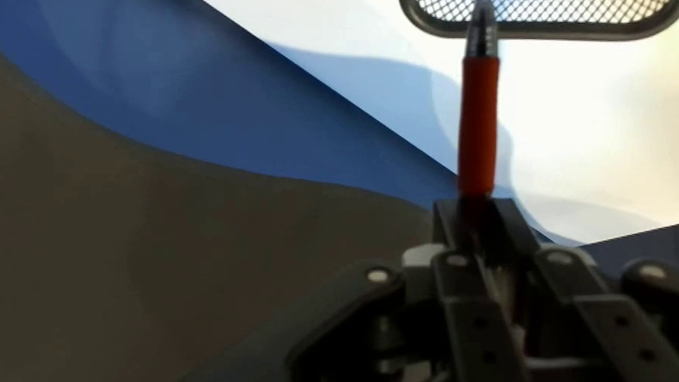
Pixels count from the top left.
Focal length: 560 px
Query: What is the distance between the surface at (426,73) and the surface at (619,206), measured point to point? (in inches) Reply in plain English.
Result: I'd say 8.6 in.
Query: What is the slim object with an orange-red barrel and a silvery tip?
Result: A pen
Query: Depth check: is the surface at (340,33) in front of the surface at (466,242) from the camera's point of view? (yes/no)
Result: no
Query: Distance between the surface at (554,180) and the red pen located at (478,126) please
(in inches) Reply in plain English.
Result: Best guess: 13.3 in.
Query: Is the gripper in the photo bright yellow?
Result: No, the gripper is mostly black.
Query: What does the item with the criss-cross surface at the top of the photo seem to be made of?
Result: It seems to be made of metal mesh with a dark rim.
